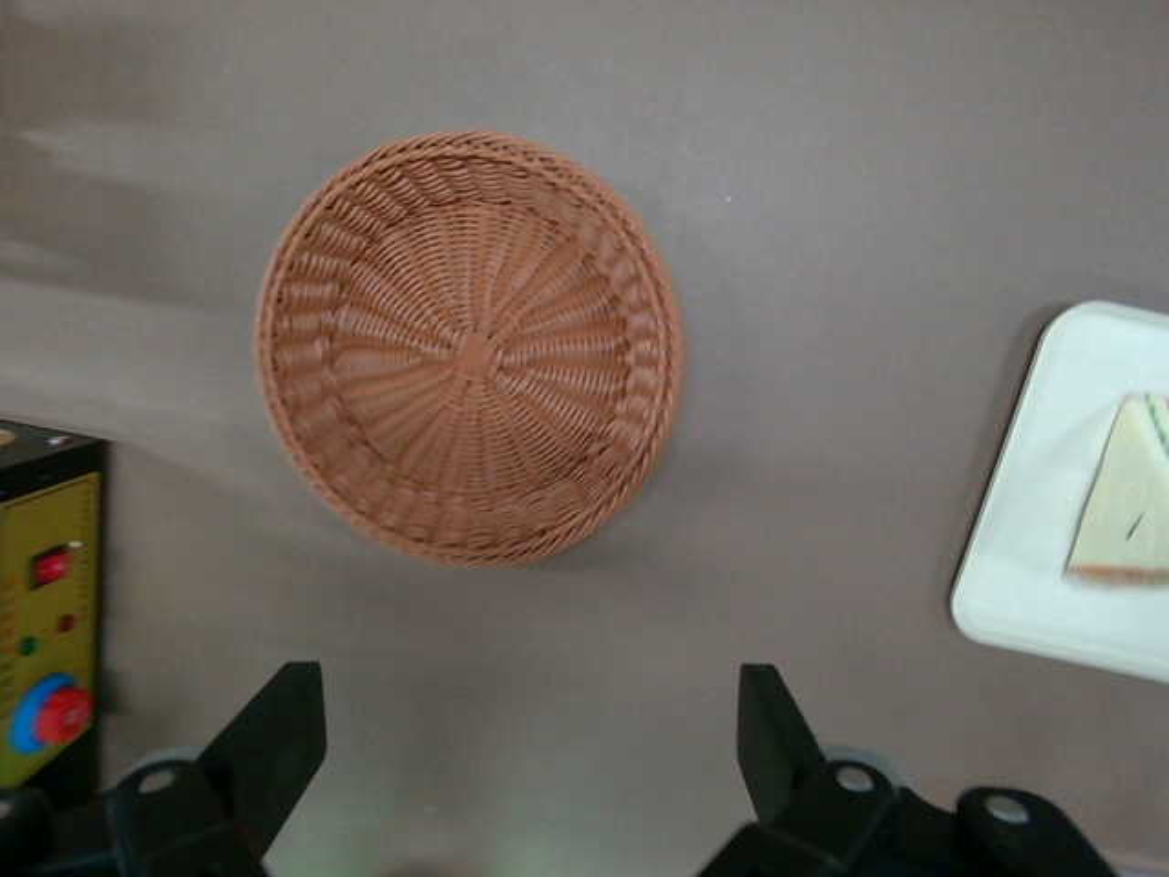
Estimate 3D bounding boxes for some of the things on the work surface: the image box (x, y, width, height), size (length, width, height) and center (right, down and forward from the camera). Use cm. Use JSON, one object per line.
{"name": "brown wicker basket", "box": [258, 132, 425, 433], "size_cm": [28.2, 28.1, 5.7], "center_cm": [-7.9, -5.8, 50.7]}

